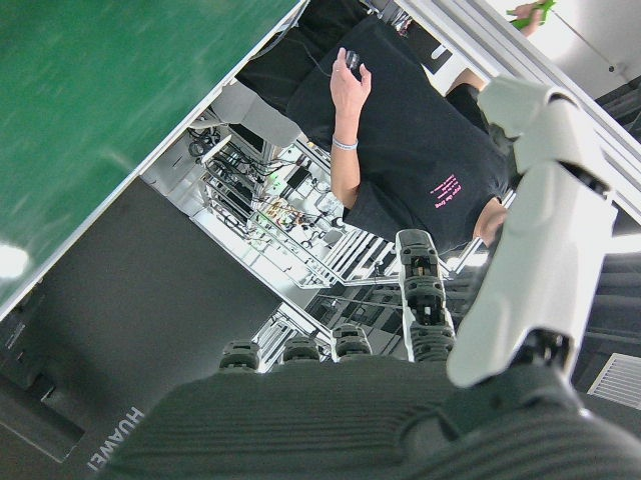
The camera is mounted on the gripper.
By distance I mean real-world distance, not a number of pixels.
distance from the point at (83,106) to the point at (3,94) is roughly 1.4 in
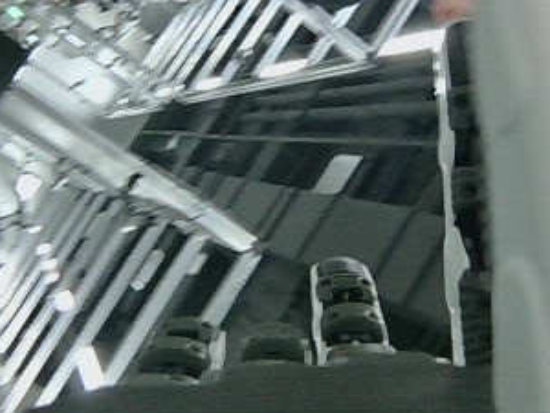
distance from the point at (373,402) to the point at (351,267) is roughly 4.6 in
